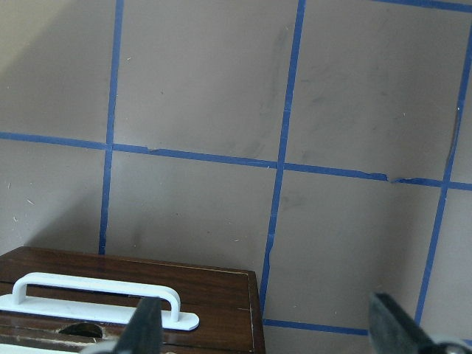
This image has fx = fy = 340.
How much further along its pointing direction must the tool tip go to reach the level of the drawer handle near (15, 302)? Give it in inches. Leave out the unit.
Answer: 6.5
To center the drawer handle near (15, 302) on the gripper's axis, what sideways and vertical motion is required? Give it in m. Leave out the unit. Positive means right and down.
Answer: [-0.232, 0.082]
